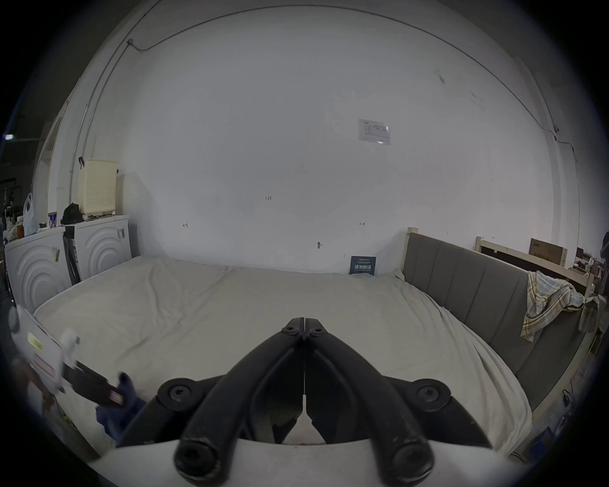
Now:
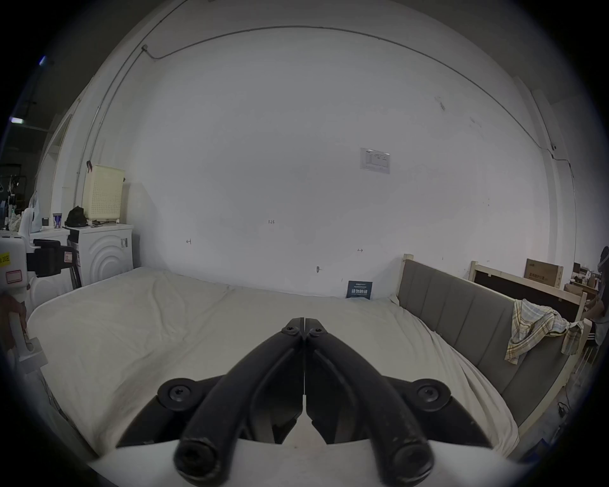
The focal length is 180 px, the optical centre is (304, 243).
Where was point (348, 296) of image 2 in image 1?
[351, 272]
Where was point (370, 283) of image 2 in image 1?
[374, 259]
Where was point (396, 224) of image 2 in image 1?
[398, 196]
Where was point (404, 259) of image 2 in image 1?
[408, 233]
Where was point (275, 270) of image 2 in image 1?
[274, 248]
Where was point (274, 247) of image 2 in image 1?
[272, 223]
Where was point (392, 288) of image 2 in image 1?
[397, 263]
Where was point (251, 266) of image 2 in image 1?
[250, 245]
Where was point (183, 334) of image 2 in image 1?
[179, 318]
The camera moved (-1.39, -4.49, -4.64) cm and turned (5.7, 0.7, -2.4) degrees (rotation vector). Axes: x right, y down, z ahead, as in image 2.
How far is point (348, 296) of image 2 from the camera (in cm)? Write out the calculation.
Match in image 1: (351, 272)
Lens distortion: small
Corrected for the turn = (351, 272) rotated by (-5.7, -0.7, 2.4) degrees = (348, 293)
Parallax in y = 293 - 296 = -3 px, too small to triangulate
Estimated depth ≈ 121.5 cm
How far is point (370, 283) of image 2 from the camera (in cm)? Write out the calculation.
Match in image 1: (374, 259)
Lens distortion: small
Corrected for the turn = (374, 259) rotated by (-5.7, -0.7, 2.4) degrees = (371, 280)
Parallax in y = 280 - 283 = -3 px, too small to triangulate
Estimated depth ≈ 120.5 cm
